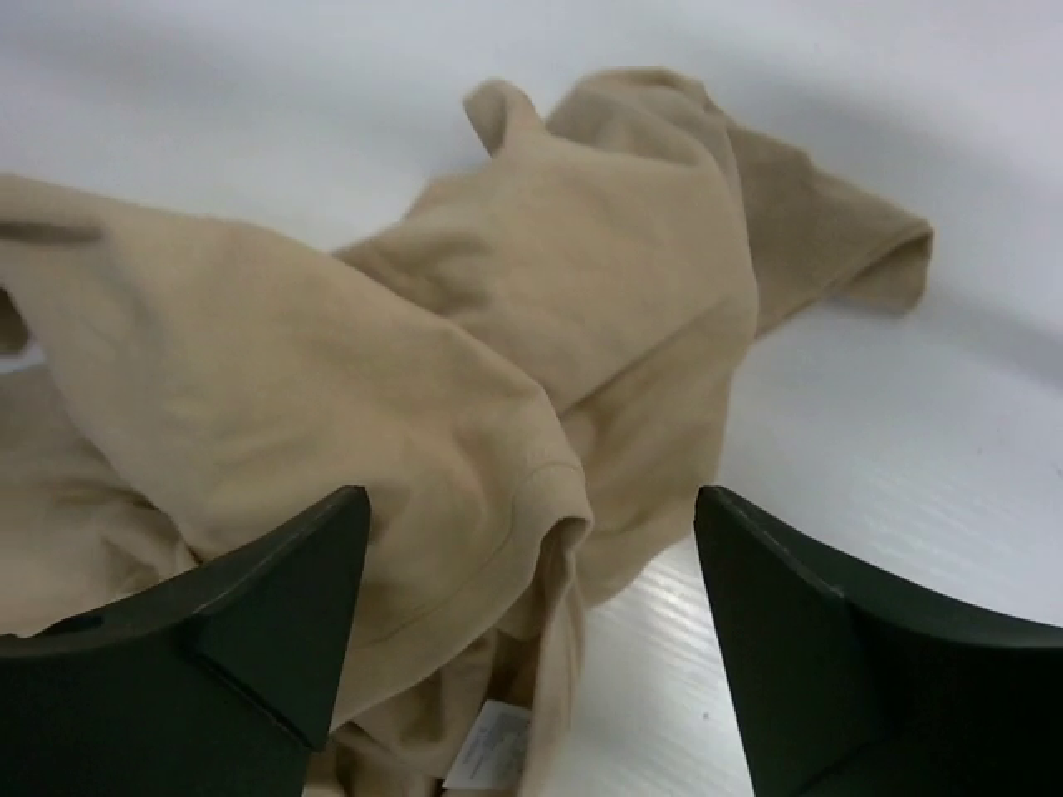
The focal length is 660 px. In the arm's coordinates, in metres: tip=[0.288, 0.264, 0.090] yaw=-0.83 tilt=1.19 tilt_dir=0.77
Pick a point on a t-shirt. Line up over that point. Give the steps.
T-shirt: at (548, 299)
Going straight down, the gripper lands at: (537, 516)
Offset right in the image ≈ 0.004 m
Offset up in the image ≈ 0.063 m
Image right, in the arm's axes = (cos(yaw), sin(yaw)) = (cos(-0.83), sin(-0.83)) = (0.675, -0.738)
Image up, in the arm's axes = (-sin(yaw), cos(yaw)) = (0.738, 0.675)
Move = offset right × image right + offset up × image up = 0.004 × (0.675, -0.738) + 0.063 × (0.738, 0.675) = (0.049, 0.040) m
Goal = tip + move = (0.288, 0.264) + (0.049, 0.040) = (0.337, 0.304) m
Length of the move = √(0.049² + 0.040²) = 0.063 m
Lined up before moving (within 0.02 m)? 0.063 ≥ 0.02, so no
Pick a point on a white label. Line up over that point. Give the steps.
White label: at (482, 749)
Going straight down, the gripper lands at: (537, 516)
Offset right in the image ≈ -0.022 m
Offset up in the image ≈ -0.064 m
Image right, in the arm's axes = (cos(yaw), sin(yaw)) = (cos(-0.83), sin(-0.83)) = (0.675, -0.738)
Image up, in the arm's axes = (-sin(yaw), cos(yaw)) = (0.738, 0.675)
Move = offset right × image right + offset up × image up = -0.022 × (0.675, -0.738) + (-0.064) × (0.738, 0.675) = (-0.062, -0.027) m
Goal = tip + move = (0.288, 0.264) + (-0.062, -0.027) = (0.226, 0.237) m
Length of the move = √((-0.062)² + (-0.027)²) = 0.068 m
Lined up before moving (within 0.02 m)? 0.068 ≥ 0.02, so no
